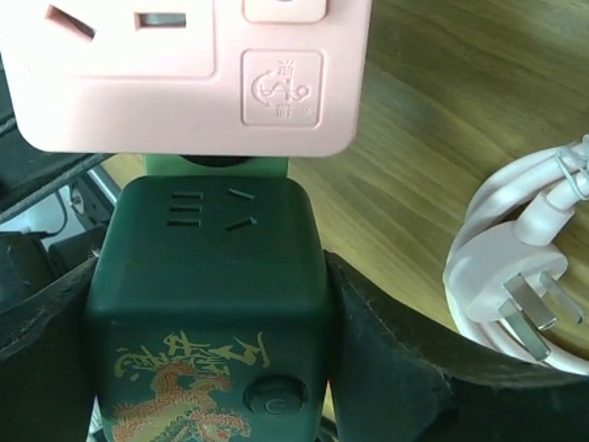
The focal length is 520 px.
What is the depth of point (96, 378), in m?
0.119
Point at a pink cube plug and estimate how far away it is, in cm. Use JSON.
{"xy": [173, 12], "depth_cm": 9.9}
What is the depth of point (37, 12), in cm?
9.7
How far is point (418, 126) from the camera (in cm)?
20.7
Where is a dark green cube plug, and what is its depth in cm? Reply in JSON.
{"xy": [206, 313], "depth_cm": 11.0}
